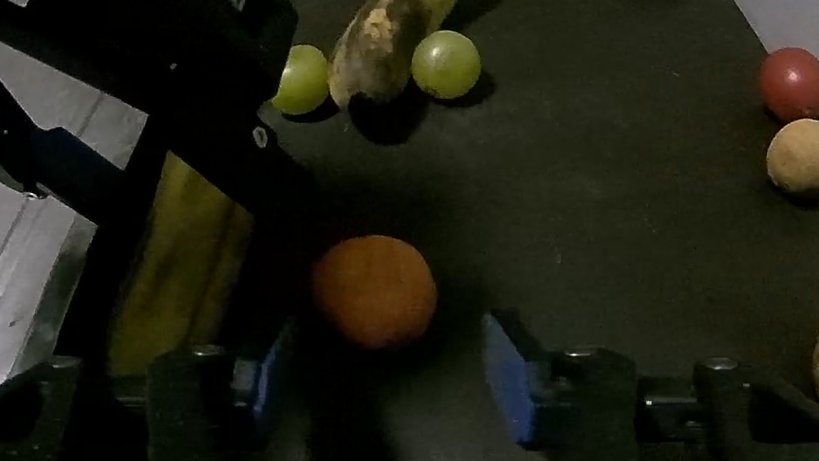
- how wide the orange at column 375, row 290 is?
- about 3.3 cm
